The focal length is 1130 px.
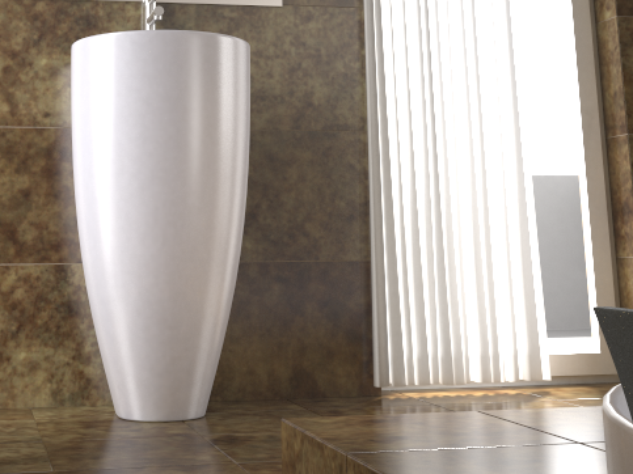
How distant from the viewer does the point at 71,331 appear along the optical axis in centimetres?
300

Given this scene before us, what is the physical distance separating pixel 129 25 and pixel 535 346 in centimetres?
142

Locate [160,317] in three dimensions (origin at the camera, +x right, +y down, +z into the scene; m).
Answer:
(-0.36, 0.18, 2.68)

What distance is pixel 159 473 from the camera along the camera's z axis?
2.13 metres

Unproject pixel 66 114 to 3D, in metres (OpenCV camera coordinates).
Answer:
(-0.67, -0.32, 3.00)

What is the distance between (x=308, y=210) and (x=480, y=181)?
501mm

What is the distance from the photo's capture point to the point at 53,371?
2.99 metres

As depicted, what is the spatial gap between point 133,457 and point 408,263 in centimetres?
117

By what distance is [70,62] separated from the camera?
9.85ft

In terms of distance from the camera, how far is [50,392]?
9.79ft

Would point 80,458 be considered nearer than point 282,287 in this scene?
Yes

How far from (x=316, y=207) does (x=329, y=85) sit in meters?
0.34

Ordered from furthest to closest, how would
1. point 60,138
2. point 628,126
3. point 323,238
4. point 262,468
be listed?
point 628,126 → point 323,238 → point 60,138 → point 262,468

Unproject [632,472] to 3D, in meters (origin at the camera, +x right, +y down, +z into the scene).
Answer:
(0.31, 0.22, 1.24)

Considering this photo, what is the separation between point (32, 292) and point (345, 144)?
95 cm

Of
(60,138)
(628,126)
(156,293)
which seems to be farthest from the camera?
(628,126)

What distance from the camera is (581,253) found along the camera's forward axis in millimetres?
6306

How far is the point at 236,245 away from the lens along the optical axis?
2796 millimetres

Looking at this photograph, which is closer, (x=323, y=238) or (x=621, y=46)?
(x=323, y=238)

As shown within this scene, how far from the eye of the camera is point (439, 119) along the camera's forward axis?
3.26 m

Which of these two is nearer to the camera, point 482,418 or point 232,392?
point 482,418

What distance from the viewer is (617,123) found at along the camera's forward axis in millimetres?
3521

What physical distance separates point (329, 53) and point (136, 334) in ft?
3.33
